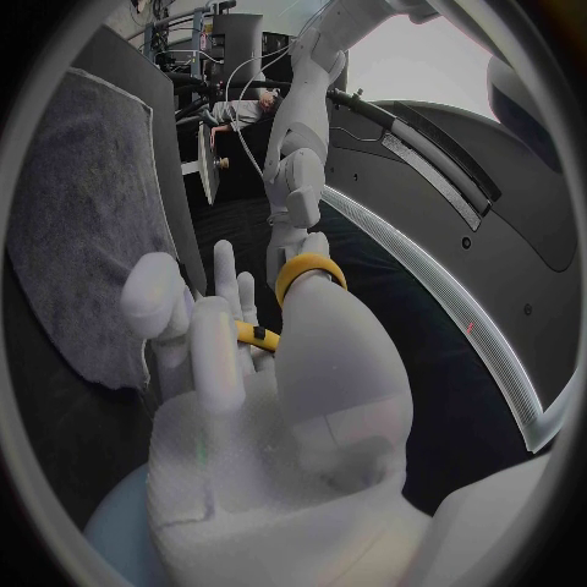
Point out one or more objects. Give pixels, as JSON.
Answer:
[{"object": "yellow handles", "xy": [287, 273]}]

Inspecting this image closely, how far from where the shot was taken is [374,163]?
1452 millimetres

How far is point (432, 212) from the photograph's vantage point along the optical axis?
3.358ft

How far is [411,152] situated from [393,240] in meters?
1.375

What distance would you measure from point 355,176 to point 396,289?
1275mm

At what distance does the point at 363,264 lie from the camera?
1.445 m

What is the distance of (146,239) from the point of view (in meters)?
0.207

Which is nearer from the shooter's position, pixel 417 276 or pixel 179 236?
pixel 179 236

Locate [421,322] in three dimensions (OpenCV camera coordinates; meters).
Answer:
(1.014, 0.183, 1.024)

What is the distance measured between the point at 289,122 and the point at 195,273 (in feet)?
1.426

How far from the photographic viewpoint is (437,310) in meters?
1.102

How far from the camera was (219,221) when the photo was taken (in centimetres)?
181.9

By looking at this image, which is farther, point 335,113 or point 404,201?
point 335,113

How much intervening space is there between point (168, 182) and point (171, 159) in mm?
65

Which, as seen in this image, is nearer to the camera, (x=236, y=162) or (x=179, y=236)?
(x=179, y=236)

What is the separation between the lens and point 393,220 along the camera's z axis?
4.780 ft

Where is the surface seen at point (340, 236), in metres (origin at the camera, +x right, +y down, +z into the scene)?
(0.577, -0.504, 1.768)

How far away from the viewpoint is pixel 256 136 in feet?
6.766
